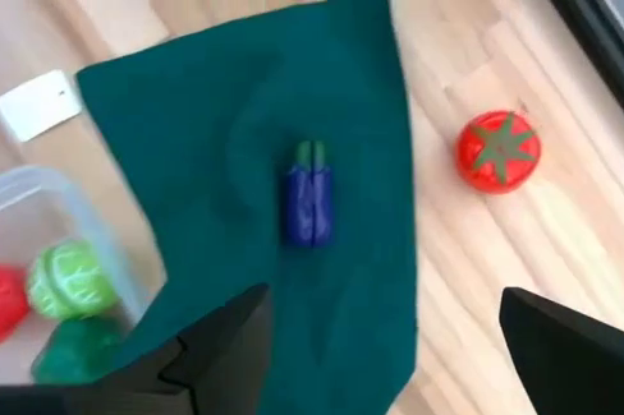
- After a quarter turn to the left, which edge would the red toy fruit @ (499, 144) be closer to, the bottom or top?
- Top
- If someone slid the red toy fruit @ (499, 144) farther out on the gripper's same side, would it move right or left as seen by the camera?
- Right
